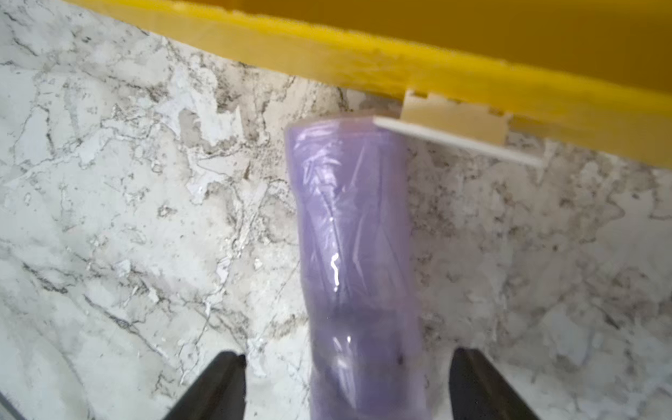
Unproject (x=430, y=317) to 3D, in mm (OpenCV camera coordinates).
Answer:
(33, 33, 129)

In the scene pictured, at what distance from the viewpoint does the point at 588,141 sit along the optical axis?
0.316 feet

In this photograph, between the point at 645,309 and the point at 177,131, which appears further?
the point at 177,131

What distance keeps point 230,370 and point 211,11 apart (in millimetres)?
79

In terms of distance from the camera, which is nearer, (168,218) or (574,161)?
(574,161)

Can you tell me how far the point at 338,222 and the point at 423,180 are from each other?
39 millimetres

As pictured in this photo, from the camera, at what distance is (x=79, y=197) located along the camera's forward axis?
6.64 inches

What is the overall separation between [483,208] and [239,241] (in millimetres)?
92

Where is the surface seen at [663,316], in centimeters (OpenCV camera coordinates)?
(9.6, 2.9, 11.0)

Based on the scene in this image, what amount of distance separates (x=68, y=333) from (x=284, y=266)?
0.391 ft

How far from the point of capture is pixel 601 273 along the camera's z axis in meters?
0.11

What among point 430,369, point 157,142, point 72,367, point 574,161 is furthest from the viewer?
point 72,367

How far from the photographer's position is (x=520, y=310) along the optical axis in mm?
121

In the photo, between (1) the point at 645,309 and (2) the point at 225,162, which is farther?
(2) the point at 225,162

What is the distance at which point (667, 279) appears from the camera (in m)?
0.11

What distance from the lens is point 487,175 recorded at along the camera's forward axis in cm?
11.8

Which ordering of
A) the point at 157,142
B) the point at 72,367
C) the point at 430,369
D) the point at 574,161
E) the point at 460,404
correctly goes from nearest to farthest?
the point at 460,404 → the point at 574,161 → the point at 430,369 → the point at 157,142 → the point at 72,367

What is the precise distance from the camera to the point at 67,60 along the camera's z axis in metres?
0.16

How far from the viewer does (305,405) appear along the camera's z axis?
0.15m

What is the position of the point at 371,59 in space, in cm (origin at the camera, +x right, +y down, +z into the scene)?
(0.7, -2.6, 6.4)

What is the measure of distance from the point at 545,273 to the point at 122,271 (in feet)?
0.55

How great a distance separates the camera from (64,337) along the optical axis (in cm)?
18.2

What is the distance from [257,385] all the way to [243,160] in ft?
0.28
